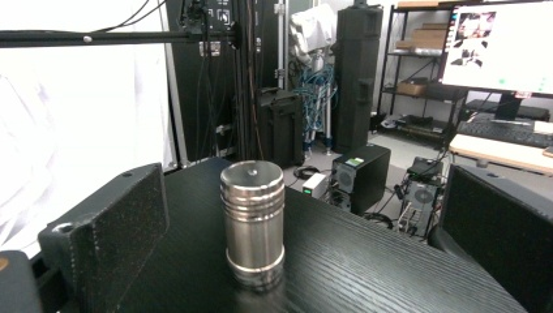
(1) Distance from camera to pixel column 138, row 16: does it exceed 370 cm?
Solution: Nope.
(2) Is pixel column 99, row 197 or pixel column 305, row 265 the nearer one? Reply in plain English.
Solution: Pixel column 99, row 197.
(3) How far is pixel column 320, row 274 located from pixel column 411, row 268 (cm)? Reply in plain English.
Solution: My estimate is 6.9 cm.
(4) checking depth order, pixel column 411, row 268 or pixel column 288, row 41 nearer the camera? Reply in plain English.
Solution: Pixel column 411, row 268 is closer to the camera.
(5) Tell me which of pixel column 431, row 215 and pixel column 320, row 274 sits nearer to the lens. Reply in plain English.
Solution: Going with pixel column 320, row 274.
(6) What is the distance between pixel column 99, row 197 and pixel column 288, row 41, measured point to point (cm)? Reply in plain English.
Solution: They're about 265.1 cm apart.
